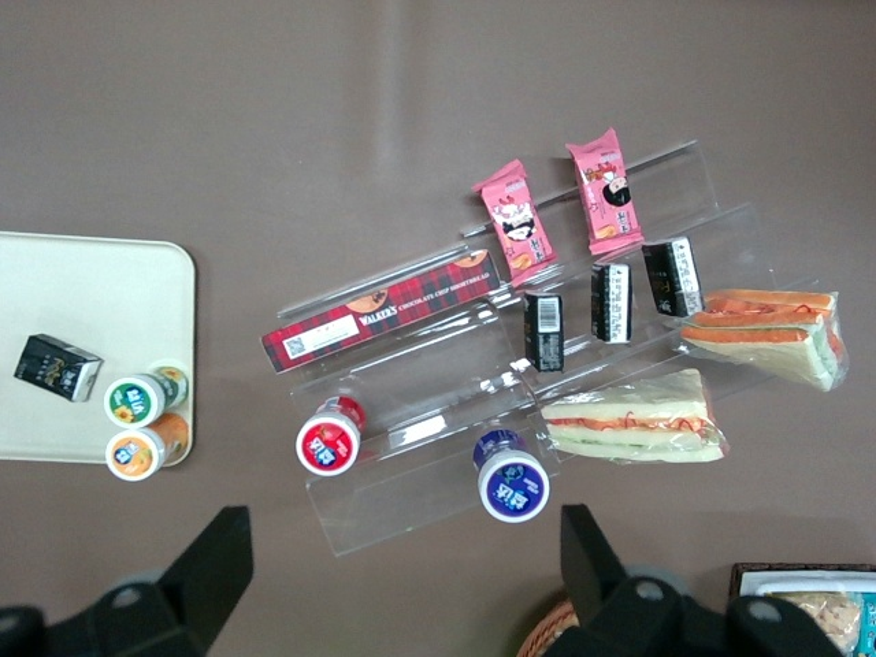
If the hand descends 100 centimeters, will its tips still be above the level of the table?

No.

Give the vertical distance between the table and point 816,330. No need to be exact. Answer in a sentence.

It's 25 centimeters up.

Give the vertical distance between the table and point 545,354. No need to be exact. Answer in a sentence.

Its height is 14 centimeters.

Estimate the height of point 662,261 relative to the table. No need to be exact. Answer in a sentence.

Its height is 13 centimeters.

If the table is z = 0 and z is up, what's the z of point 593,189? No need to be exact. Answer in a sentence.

Its height is 6 centimeters.

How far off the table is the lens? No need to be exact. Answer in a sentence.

It's 63 centimeters up.

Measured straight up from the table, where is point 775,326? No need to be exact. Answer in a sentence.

Its height is 23 centimeters.

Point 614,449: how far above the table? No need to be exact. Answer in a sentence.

Its height is 20 centimeters.

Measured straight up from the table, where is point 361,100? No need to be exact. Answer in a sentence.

Its height is 0 centimeters.

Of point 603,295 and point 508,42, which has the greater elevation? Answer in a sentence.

Point 603,295 is higher.

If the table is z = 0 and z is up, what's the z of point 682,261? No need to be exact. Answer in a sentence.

Its height is 14 centimeters.

